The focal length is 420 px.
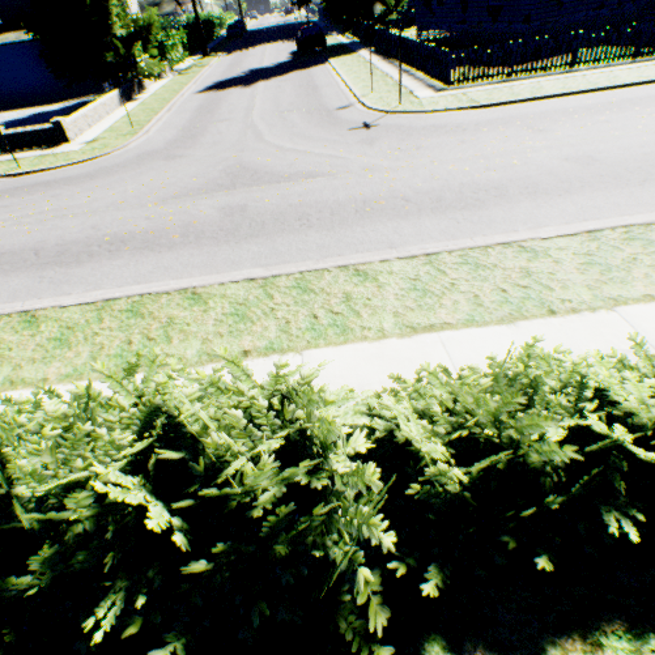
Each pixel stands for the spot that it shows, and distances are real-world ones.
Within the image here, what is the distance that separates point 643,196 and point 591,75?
10.8m

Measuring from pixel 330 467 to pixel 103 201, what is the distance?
424 inches

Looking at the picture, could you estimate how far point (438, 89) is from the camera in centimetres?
1642

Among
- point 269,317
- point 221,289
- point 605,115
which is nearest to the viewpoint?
point 269,317

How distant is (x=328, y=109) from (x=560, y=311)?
14.1 meters

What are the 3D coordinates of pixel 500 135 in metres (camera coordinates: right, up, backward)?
(4.75, 5.31, -11.55)

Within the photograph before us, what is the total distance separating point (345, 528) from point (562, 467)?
5.68 feet

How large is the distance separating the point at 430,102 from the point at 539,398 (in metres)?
14.6

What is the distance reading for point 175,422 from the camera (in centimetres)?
330

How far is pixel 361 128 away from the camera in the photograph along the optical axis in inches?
534

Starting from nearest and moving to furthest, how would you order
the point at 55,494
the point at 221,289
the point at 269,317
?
the point at 55,494, the point at 269,317, the point at 221,289

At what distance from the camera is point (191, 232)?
29.0 feet

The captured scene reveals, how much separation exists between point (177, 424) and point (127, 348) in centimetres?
306

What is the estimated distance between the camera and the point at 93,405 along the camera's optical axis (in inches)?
129

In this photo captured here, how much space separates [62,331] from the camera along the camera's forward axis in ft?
20.7

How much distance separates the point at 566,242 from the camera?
266 inches

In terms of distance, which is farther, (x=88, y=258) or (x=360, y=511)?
(x=88, y=258)

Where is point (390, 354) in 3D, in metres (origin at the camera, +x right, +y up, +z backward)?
(0.77, -0.33, -5.20)

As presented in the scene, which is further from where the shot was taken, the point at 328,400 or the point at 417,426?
the point at 328,400

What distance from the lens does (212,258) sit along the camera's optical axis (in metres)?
7.85

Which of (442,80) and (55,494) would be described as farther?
(442,80)

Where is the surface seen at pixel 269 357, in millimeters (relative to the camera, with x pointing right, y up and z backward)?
(-746, -384, -5379)

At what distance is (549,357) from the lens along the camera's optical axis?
3.50 meters
